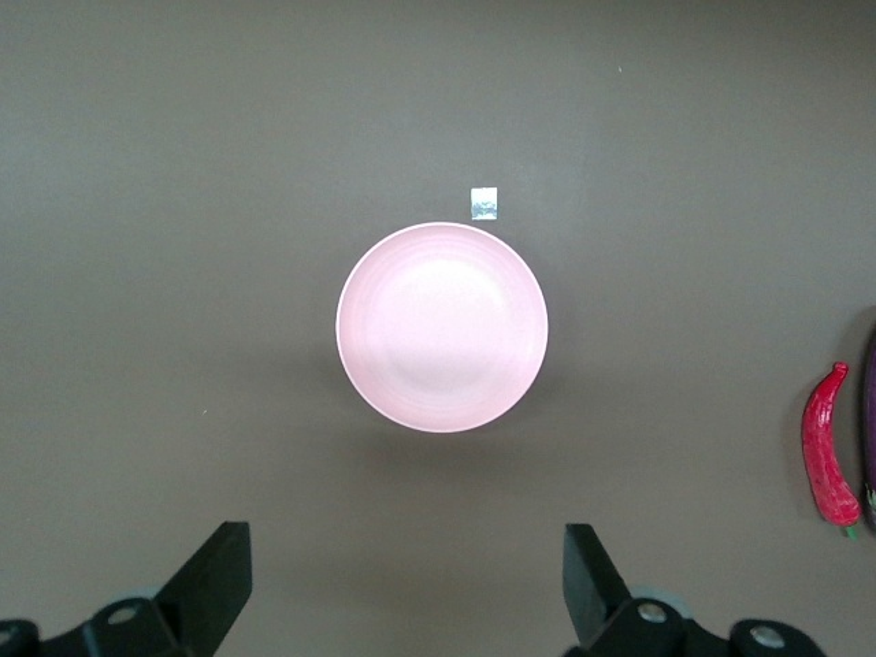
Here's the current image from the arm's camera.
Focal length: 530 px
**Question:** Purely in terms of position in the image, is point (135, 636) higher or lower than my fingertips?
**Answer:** lower

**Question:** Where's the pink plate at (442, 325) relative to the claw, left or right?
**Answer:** right

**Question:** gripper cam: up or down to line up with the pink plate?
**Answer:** up

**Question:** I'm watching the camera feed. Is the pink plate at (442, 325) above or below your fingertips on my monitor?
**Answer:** above

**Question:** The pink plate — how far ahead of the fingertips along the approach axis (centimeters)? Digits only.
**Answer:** 35.2

